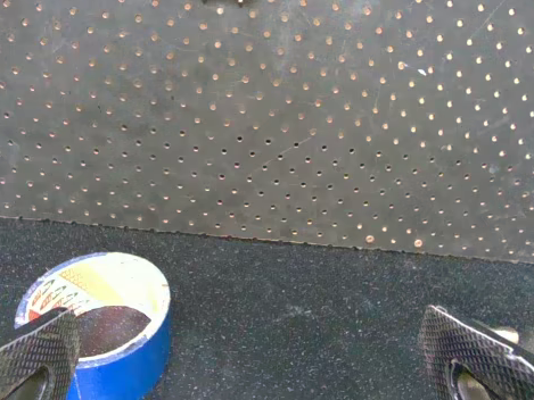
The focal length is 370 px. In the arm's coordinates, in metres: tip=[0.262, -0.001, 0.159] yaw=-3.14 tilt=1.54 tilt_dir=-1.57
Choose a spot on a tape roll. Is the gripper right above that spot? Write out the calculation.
Tape roll: pixel (105, 280)
Spot straight below the gripper: below the picture
Offset right in the picture ≈ -0.097 m
Offset up in the picture ≈ 0.134 m
Picture right, in the arm's axes = (cos(yaw), sin(yaw)) = (cos(-3.14), sin(-3.14)) = (-1.000, -0.002)
Picture up, in the arm's axes = (-sin(yaw), cos(yaw)) = (0.002, -1.000)
Move = offset right × picture right + offset up × picture up = -0.097 × (-1.000, -0.002) + 0.134 × (0.002, -1.000) = (0.097, -0.134) m
Target = tip + move = (0.262, -0.001) + (0.097, -0.134) = (0.359, -0.135) m
Length of the move = √(0.097² + (-0.134)²) = 0.165 m
Lined up (within 0.02 m)? 0.165 ≥ 0.02, so no
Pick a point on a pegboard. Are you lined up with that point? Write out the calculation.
Pegboard: pixel (385, 121)
Spot straight below the gripper: below the picture
Offset right in the picture ≈ 0.116 m
Offset up in the picture ≈ 0.251 m
Picture right, in the arm's axes = (cos(yaw), sin(yaw)) = (cos(-3.14), sin(-3.14)) = (-1.000, -0.002)
Picture up, in the arm's axes = (-sin(yaw), cos(yaw)) = (0.002, -1.000)
Move = offset right × picture right + offset up × picture up = 0.116 × (-1.000, -0.002) + 0.251 × (0.002, -1.000) = (-0.115, -0.251) m
Target = tip + move = (0.262, -0.001) + (-0.115, -0.251) = (0.147, -0.252) m
Length of the move = √((-0.115)² + (-0.251)²) = 0.276 m
Lined up (within 0.02 m)? 0.276 ≥ 0.02, so no
